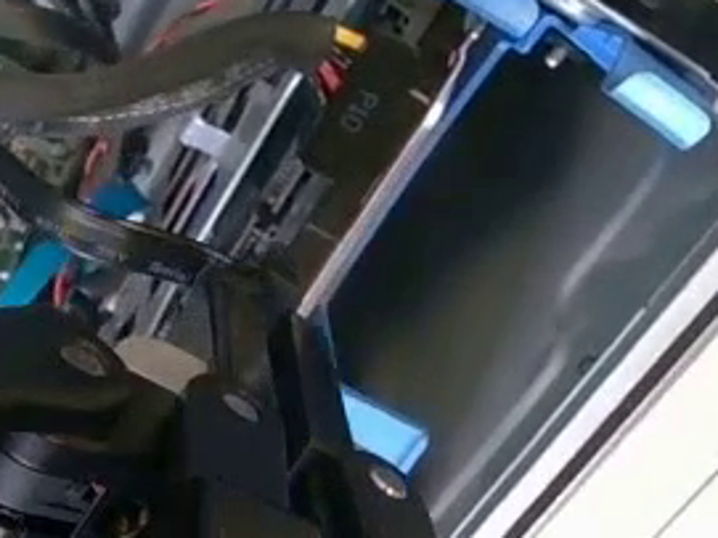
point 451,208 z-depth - 28 cm
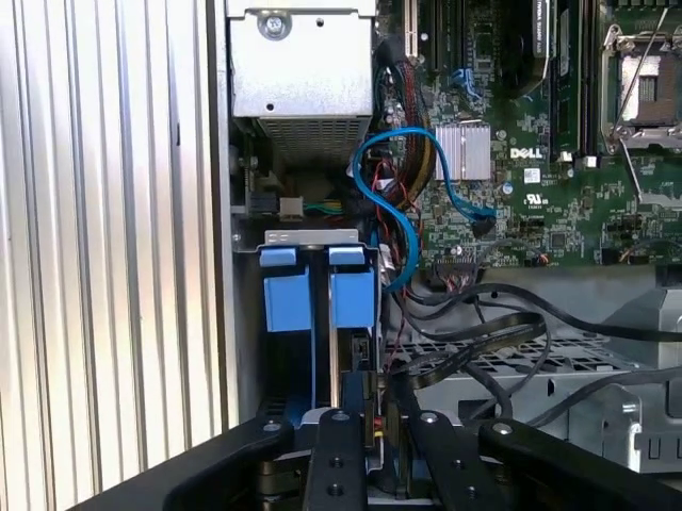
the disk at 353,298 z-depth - 20 cm
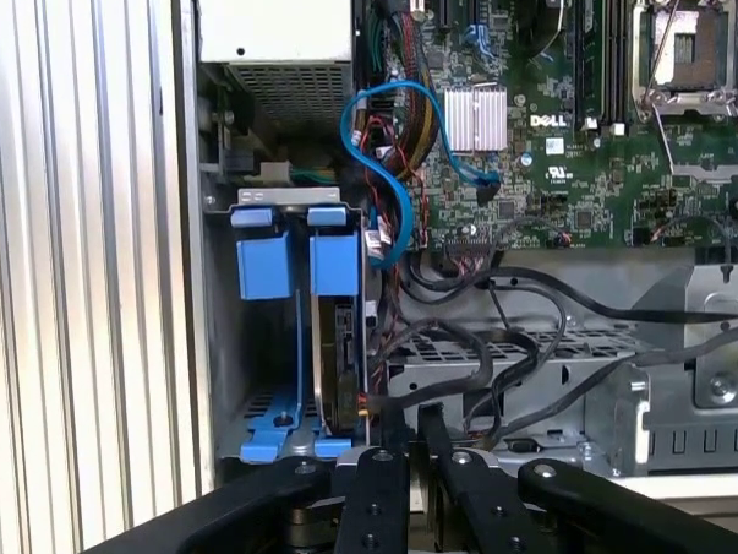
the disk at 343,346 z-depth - 22 cm
